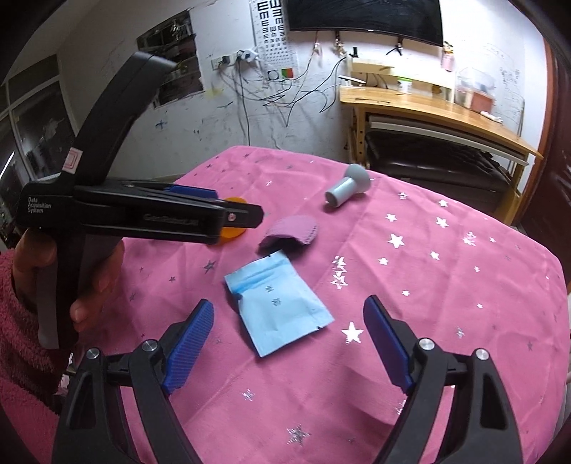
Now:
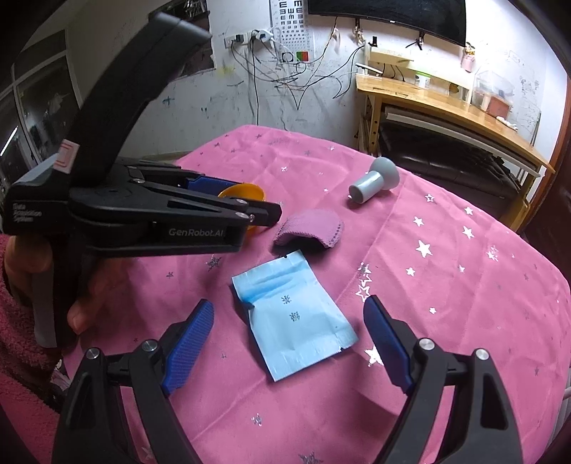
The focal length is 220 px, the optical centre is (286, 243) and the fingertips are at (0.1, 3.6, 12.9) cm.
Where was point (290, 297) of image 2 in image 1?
[272, 287]
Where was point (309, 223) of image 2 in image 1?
[288, 226]
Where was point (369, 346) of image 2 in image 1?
[346, 326]
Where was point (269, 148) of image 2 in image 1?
[256, 166]
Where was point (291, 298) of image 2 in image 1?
[273, 288]
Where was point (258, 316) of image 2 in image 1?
[245, 304]
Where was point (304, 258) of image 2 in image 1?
[285, 256]
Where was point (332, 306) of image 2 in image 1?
[309, 293]
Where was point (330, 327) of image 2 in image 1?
[307, 310]
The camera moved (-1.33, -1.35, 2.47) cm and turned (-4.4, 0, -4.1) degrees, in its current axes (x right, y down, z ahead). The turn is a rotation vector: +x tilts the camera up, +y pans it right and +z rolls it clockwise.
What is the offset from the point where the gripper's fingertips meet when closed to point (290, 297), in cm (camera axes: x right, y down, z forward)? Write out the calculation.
Match in image 1: (272, 287)
Lens distortion: small
With the camera's turn undone = (272, 287) rotated by (4.4, 0, 4.1) degrees = (270, 269)
Shift in y = 269 - 297 = -28 px
Pixels from centre = 269 - 243 = 26 px
Depth = (focal length * move down - pixels from centre * move ahead) / shift = (220 * (-1.35) - 26 * 2.47) / (-28) = (-297 - 64.22) / (-28) = -361.22 / (-28) = 12.9 cm
Right of the camera = (x - centre x) * depth / focal length = (290 - 286) * 12.9 / 220 = 0.2 cm
Down from the camera = (y - centre y) * depth / focal length = (297 - 243) * 12.9 / 220 = 3.2 cm
From the fingertips = (right, down, depth) - fingertips = (0.2, 3.2, 12.9) - (0.1, 3.6, 12.9) = (0.1, -0.4, 0.0) cm
Is that point where the fingertips would close? yes
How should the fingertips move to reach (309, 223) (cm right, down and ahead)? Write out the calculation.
Match in image 1: (288, 226)
Lens distortion: small
With the camera's turn undone = (288, 226) rotated by (4.4, 0, 4.1) degrees = (290, 209)
Shift in x = 290 - 309 = -19 px
Pixels from centre = 290 - 286 = 4 px
Depth = (focal length * move right - pixels from centre * move ahead) / shift = (220 * (-1.33) - 4 * 2.47) / (-19) = (-292.6 - 9.88) / (-19) = -302.48 / (-19) = 15.9 cm
Right of the camera = (x - centre x) * depth / focal length = (309 - 286) * 15.9 / 220 = 1.7 cm
Down from the camera = (y - centre y) * depth / focal length = (223 - 243) * 15.9 / 220 = -1.4 cm
From the fingertips = (right, down, depth) - fingertips = (1.7, -1.4, 15.9) - (0.1, 3.6, 12.9) = (1.6, -5.0, 3.0) cm
Is that point where the fingertips would close? no
